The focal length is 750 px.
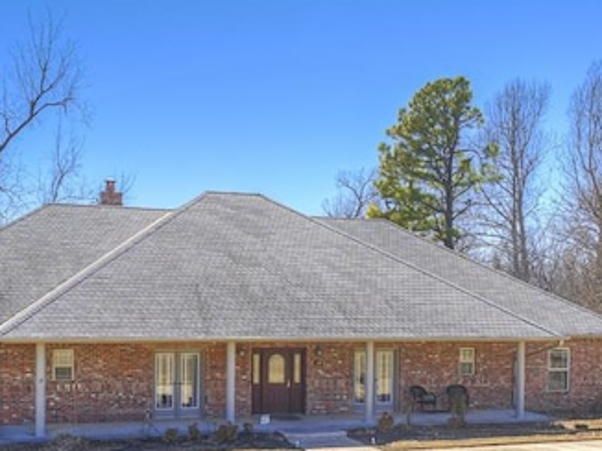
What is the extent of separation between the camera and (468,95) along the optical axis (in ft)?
129

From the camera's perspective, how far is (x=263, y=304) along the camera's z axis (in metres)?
18.4

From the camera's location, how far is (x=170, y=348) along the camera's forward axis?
1762 cm

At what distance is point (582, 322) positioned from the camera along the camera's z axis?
2201 centimetres

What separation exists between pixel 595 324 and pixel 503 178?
19547mm

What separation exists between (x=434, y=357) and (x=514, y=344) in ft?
7.97

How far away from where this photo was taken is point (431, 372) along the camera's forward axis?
19989 mm

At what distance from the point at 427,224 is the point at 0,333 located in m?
27.2

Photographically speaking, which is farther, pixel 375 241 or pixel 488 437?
pixel 375 241

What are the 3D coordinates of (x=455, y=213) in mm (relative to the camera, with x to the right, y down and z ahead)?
(7891, -523, 39885)

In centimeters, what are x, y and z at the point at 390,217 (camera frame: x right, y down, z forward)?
(457, -35, 3968)

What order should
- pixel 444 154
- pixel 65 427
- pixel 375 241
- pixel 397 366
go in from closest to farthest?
pixel 65 427, pixel 397 366, pixel 375 241, pixel 444 154

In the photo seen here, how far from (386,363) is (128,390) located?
6.86 m

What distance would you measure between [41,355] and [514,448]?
10.3 m

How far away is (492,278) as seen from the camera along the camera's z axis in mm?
24502

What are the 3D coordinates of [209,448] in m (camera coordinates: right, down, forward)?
(-1.87, 4.57, 15.01)

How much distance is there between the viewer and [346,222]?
90.8 feet

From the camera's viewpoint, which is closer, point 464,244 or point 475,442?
point 475,442

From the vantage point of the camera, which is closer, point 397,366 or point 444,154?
point 397,366

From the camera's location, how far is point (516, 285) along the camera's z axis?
24.2 metres

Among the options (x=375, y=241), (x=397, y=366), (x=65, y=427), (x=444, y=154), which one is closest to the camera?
(x=65, y=427)

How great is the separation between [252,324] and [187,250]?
4289mm

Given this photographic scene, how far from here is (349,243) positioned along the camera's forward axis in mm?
23782
